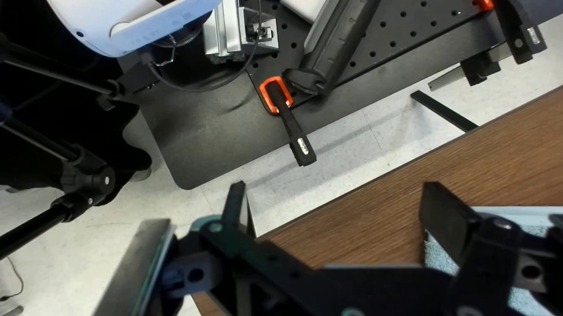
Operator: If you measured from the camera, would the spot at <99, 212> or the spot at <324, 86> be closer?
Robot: The nearer one is the spot at <324, 86>.
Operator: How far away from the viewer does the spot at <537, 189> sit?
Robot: Looks like 0.385 meters.
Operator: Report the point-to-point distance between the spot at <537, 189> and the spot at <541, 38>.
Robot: About 0.175 meters, straight-line.
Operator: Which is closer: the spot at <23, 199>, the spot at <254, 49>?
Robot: The closer one is the spot at <254, 49>.
